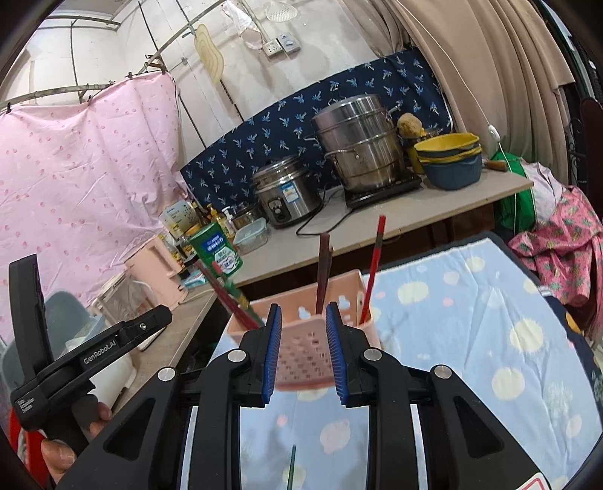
How far does the camera sit from the surface at (308, 141)? Report lengths in cm. Leave out the unit.
=> 103.4
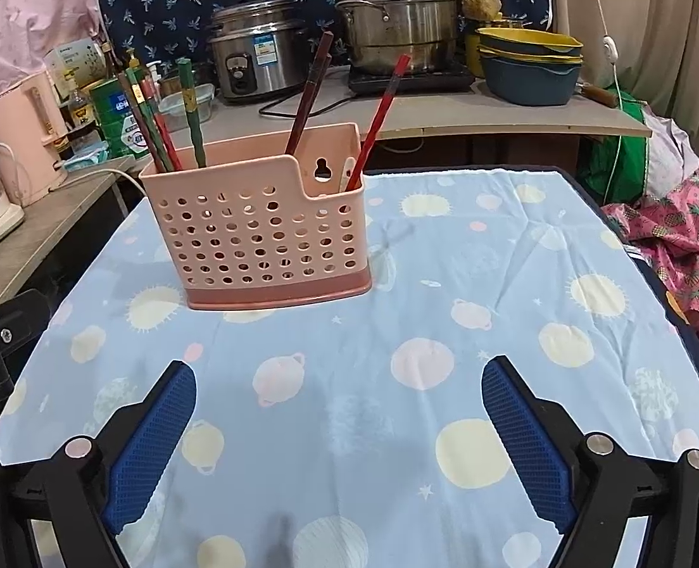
How far does the camera sit from the surface at (670, 202)? Report lengths in cm. Leave out the unit.
=> 65.0
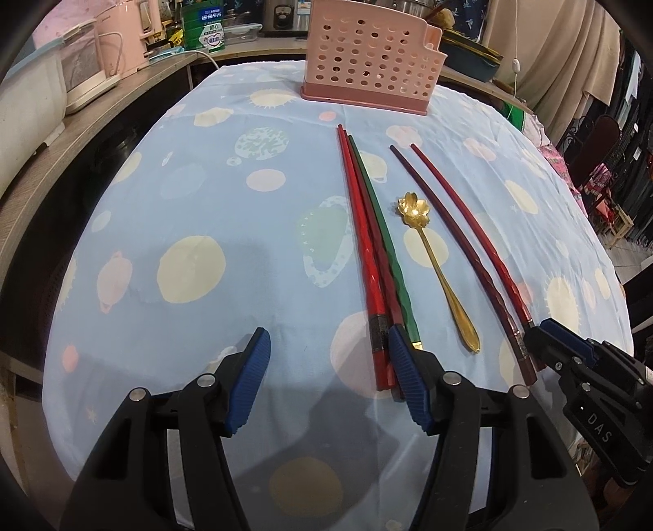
How far does the camera sit from the surface at (138, 276)? Report lengths in cm. Leave out the unit.
=> 12.9
